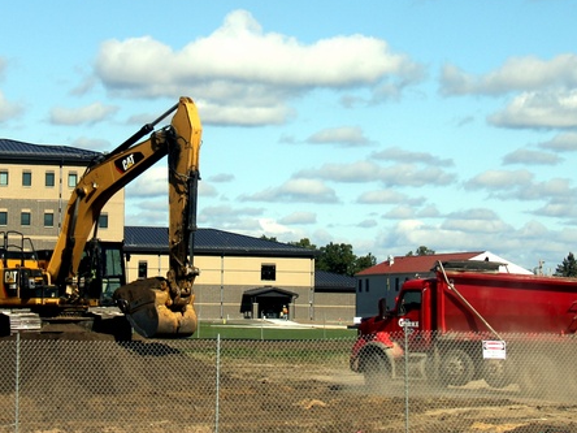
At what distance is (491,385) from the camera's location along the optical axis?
34.9 meters

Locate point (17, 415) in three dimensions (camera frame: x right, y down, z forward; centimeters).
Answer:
(-475, 348, 2344)

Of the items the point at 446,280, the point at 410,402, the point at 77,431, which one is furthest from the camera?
the point at 446,280

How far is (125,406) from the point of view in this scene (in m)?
29.8

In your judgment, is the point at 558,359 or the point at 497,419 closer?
the point at 497,419

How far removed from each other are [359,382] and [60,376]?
873cm

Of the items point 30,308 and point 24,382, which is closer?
point 24,382

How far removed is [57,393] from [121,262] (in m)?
9.27

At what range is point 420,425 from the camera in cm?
2741

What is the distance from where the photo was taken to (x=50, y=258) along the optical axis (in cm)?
4114

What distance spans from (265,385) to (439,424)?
9191mm

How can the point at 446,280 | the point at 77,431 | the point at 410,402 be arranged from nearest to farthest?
the point at 77,431 → the point at 410,402 → the point at 446,280

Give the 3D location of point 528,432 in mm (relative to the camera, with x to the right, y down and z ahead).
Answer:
(4573, 4109, 25768)

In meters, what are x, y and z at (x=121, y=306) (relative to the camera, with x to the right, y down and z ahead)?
(-4.72, 2.53, 37.69)

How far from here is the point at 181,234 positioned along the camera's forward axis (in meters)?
34.6

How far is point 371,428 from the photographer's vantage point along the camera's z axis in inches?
1045

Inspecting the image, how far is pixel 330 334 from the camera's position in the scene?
73.3 m

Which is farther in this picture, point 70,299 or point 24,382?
point 70,299

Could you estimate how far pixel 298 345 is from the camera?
3816 cm

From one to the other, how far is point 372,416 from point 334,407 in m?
1.50

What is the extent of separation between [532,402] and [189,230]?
376 inches

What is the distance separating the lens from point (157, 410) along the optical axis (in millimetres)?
28834

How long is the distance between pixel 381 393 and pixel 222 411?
20.2ft
